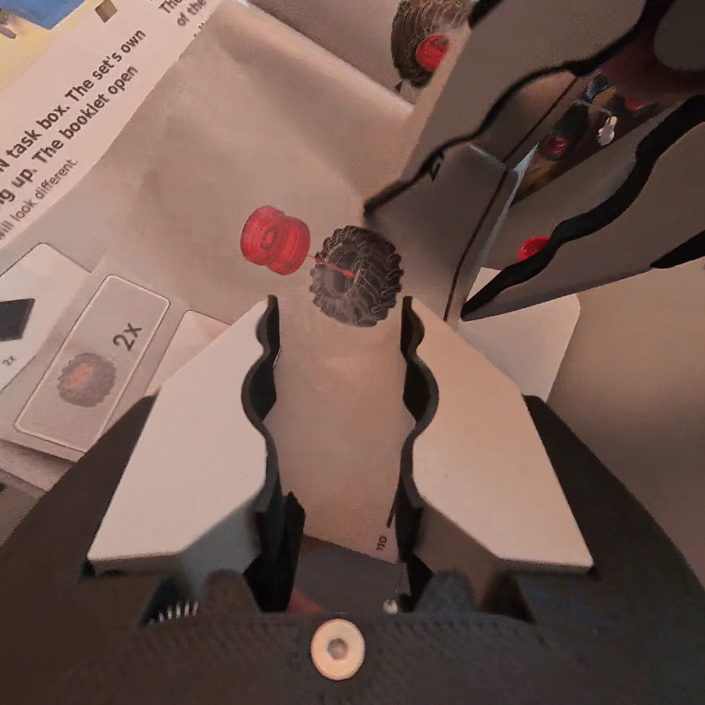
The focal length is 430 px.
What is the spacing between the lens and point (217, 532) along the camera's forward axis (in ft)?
0.215

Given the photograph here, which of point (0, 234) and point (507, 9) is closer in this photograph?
point (507, 9)

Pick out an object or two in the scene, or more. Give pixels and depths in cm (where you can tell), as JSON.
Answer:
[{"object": "red hub", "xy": [532, 248]}, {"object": "open instruction booklet", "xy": [216, 145], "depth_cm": 15.1}]

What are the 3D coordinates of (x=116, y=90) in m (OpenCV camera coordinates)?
(-0.086, -0.095, 0.153)

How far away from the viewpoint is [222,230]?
150 mm

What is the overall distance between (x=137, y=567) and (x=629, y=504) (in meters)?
0.076

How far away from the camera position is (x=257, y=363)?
0.333 ft

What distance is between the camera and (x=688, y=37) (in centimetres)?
11.3

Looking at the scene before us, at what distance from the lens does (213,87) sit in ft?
0.504

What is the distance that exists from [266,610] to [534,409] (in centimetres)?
27.8

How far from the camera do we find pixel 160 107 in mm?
150

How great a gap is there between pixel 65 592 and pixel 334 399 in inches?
4.07

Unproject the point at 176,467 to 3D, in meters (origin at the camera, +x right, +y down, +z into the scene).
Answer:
(-0.031, 0.020, 0.075)

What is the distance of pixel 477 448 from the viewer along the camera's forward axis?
0.081 meters

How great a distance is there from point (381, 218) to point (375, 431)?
7.9 cm

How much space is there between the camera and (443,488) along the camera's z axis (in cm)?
7.3
